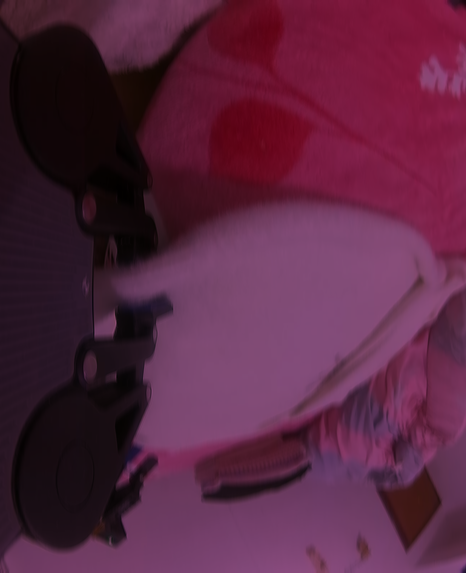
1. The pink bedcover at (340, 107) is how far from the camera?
0.102m
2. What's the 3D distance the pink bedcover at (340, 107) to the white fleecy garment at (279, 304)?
0.129m
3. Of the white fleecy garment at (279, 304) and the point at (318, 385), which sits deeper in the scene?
The point at (318, 385)
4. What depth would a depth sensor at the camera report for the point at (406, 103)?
0.100m
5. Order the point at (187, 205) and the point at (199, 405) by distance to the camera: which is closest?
The point at (187, 205)
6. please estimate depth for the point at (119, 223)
0.077m
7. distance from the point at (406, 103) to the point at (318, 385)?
0.395m
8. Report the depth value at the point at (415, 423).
0.577m
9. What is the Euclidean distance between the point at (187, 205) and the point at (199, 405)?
0.224m
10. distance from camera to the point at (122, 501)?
0.256m
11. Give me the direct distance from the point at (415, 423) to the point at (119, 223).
0.880m
